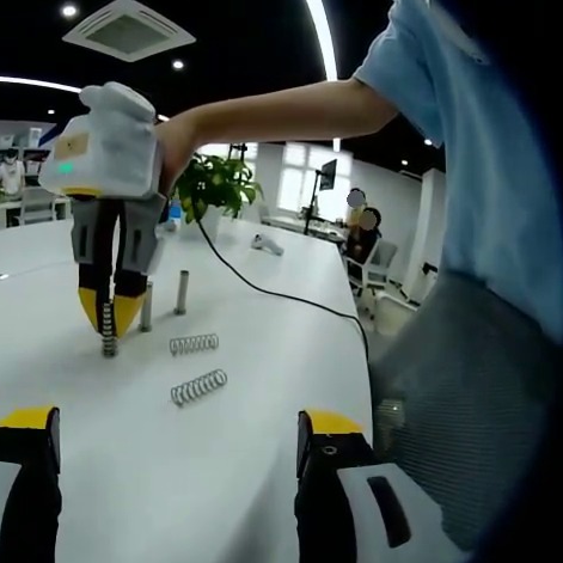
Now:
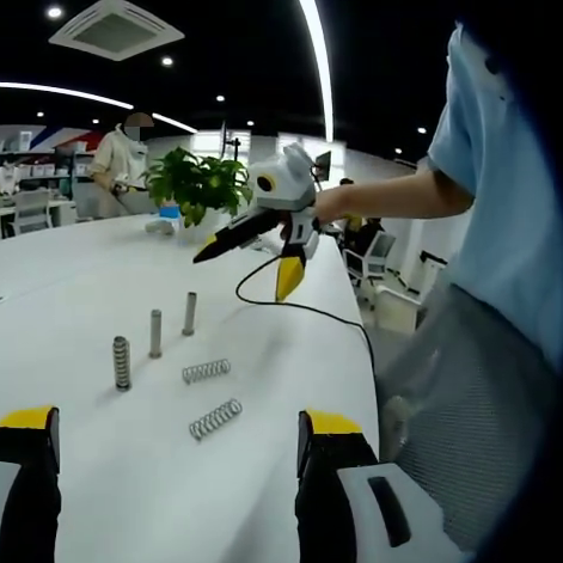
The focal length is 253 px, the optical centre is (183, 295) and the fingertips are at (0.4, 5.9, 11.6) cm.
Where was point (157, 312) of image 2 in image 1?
[149, 283]
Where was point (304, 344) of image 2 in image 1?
[298, 334]
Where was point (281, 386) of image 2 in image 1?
[273, 369]
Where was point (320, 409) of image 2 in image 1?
[319, 408]
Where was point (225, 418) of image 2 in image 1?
[209, 387]
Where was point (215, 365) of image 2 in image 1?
[204, 338]
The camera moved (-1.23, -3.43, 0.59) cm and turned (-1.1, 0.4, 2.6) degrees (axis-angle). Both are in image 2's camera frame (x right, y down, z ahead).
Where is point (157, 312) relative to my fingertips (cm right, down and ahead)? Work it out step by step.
Same point in image 1: (149, 283)
Lens distortion: small
Without the rotation = (149, 283) rotated by (1.1, -0.4, -2.6) degrees = (147, 280)
Shift in y = 280 - 312 = -32 px
Pixels from centre = 280 - 295 = -15 px
Depth = (focal length * move down - pixels from centre * move ahead) / shift = (253 * (-3.43) - (-15) * 0.59) / (-32) = (-867.79 - (-8.85)) / (-32) = -858.94 / (-32) = 26.8 cm
Right of the camera = (x - centre x) * depth / focal length = (157 - 183) * 26.8 / 253 = -2.8 cm
Down from the camera = (y - centre y) * depth / focal length = (312 - 295) * 26.8 / 253 = 1.8 cm
Offset = (right, down, depth) - fingertips = (-2.8, 1.8, 26.8) - (0.4, 5.9, 11.6) = (-3.2, -4.1, 15.2) cm
Between the fingers? no
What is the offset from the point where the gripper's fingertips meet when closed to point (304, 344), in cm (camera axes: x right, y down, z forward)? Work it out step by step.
Same point in image 1: (298, 334)
Lens distortion: too large to triangulate
Depth ~ 32.5 cm
Right of the camera ~ 17.1 cm
Down from the camera ~ 6.9 cm
Offset = (right, down, depth) - fingertips = (17.1, 6.9, 32.5) - (0.4, 5.9, 11.6) = (16.7, 1.0, 20.9) cm
Between the fingers? no
